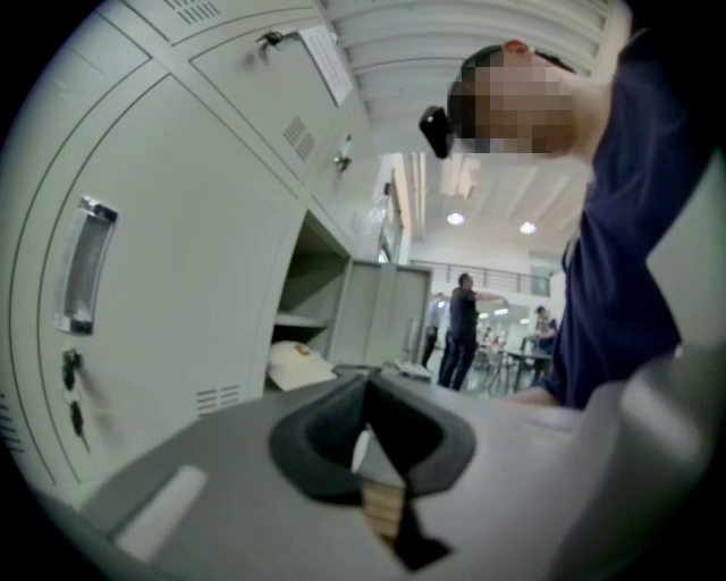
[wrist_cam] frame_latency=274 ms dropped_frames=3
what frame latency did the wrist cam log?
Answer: It logged a frame latency of 274 ms.
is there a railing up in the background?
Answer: Yes, a railing runs along an upper level at the back.
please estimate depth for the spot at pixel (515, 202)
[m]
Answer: around 3.71 m
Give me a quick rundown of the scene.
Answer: It's a fisheye view of a bright indoor space with pale metal lockers on the left, one of them standing open. Someone in dark blue with a blurred-out face is close on the right, and a few other people are standing further back. Dark gripper parts fill the bottom of the frame.
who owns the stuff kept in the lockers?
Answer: Can't tell from a photo.
